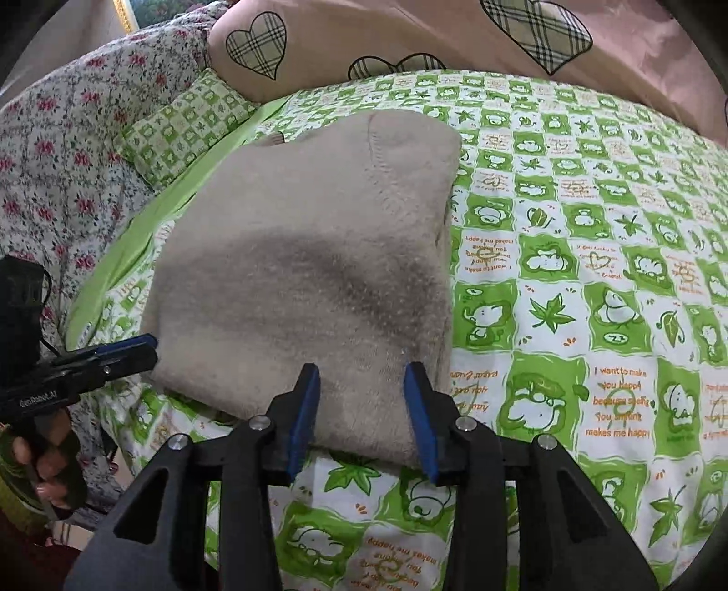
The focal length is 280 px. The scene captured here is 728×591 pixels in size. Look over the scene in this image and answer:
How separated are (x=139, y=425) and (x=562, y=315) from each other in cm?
28.0

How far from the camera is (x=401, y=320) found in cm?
11.8

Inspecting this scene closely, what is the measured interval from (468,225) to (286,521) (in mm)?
210

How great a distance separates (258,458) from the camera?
0.204 feet

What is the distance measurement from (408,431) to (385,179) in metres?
0.138

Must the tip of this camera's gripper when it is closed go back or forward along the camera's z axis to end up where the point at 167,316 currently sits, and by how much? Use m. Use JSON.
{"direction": "forward", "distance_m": 0.030}

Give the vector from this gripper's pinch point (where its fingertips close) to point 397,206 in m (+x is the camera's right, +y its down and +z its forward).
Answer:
(0.018, -0.085, 0.011)

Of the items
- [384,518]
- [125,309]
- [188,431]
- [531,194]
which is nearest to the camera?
[384,518]

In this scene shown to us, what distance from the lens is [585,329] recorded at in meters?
0.103

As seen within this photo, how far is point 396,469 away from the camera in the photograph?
0.106 metres

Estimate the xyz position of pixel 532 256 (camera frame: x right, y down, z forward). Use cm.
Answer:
(10.5, -2.6, 14.8)

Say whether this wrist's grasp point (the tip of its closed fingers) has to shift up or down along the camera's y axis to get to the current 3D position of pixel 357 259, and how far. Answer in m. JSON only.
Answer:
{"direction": "up", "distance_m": 0.054}

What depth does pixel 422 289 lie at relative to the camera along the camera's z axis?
11.7 cm

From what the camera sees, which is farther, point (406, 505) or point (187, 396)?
point (187, 396)

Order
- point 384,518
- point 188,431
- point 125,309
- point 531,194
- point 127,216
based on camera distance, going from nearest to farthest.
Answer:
point 384,518 → point 188,431 → point 531,194 → point 125,309 → point 127,216

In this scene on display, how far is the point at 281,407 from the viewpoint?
0.281ft

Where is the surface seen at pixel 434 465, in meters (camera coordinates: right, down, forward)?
(0.020, 0.045, 0.064)

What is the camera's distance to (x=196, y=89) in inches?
18.07

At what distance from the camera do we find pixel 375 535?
0.089 meters

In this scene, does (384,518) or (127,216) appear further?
(127,216)

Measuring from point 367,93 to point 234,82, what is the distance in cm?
42.5

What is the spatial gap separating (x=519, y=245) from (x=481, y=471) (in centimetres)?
14.7

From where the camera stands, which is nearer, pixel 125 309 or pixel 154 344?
pixel 154 344

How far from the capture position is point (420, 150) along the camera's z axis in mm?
182

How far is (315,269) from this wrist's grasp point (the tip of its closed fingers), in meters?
0.056

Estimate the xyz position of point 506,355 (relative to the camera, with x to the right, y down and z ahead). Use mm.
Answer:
(68, 27, 118)

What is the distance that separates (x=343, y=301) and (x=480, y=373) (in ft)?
0.238
